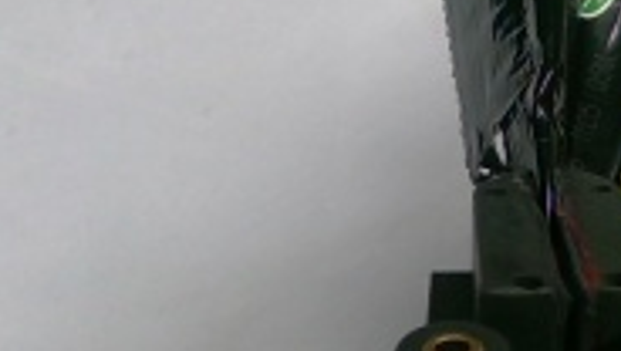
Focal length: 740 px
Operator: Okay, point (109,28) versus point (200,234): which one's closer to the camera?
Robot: point (200,234)
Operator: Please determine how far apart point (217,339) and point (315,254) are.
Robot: 34 millimeters
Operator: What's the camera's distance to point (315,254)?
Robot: 208 millimeters
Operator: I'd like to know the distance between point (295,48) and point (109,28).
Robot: 58 millimeters
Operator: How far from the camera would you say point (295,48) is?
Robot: 245 millimeters
